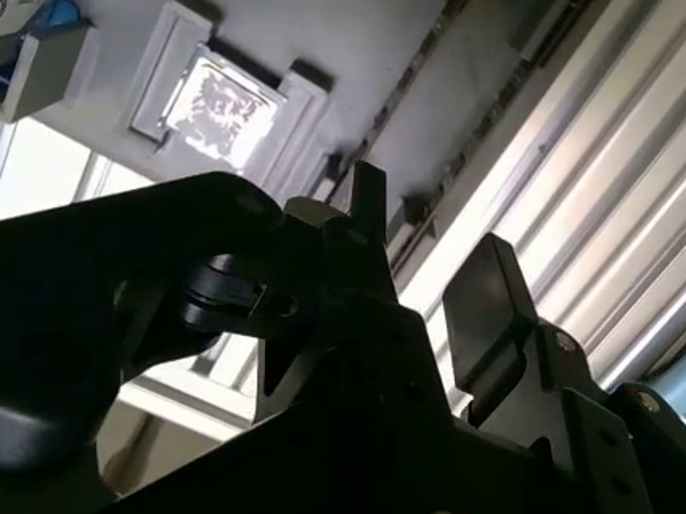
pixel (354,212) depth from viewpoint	126 millimetres
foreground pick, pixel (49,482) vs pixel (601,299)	Pixel (49,482)
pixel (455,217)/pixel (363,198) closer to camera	Pixel (363,198)
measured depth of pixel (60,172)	281 millimetres
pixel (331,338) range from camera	96 millimetres
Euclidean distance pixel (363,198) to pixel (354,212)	7 millimetres
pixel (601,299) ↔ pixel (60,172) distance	249 millimetres
